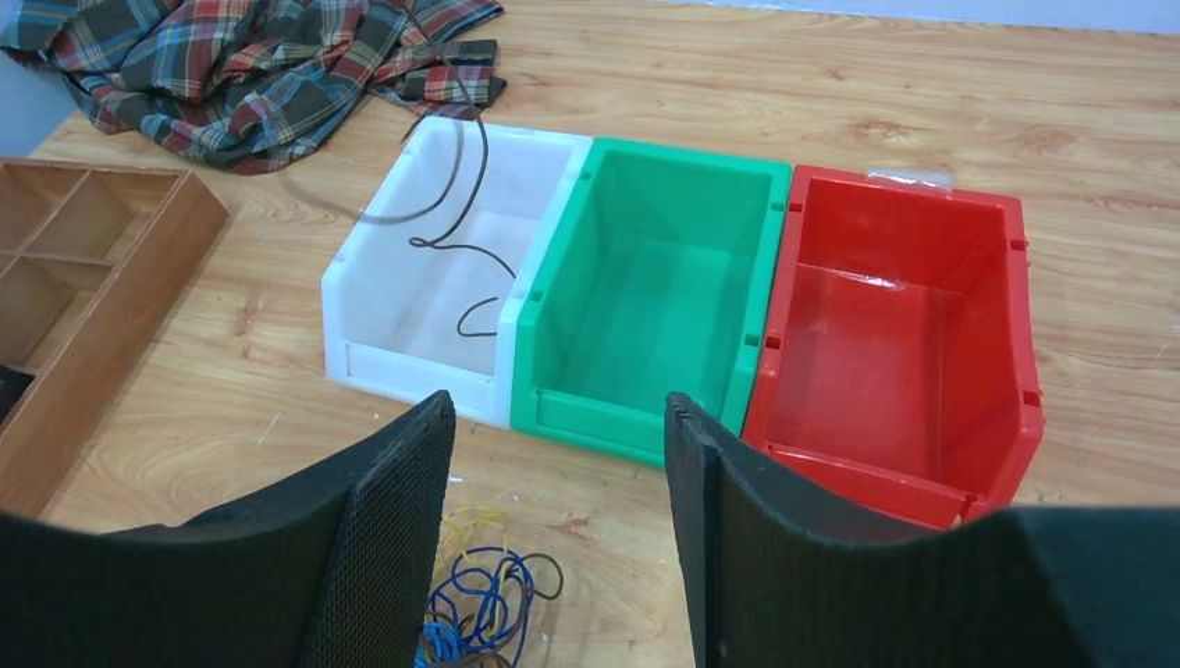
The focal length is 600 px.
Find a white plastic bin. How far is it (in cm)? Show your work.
Pixel: (400, 288)
Endpoints: (400, 400), (479, 135)
Size in pixels = √((479 - 400)² + (400 - 135)²) = 277 px
Actual size ≈ 18.2 cm
Depth = focal length × actual size / size in pixels = 600 × 18.2 / 277 = 39.4 cm
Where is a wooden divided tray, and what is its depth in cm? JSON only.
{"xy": [109, 228], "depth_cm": 47.5}
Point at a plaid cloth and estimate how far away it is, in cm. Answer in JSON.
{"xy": [235, 77], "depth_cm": 54.1}
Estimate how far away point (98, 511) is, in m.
0.364
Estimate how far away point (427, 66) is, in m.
0.543
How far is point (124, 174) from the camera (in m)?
0.457
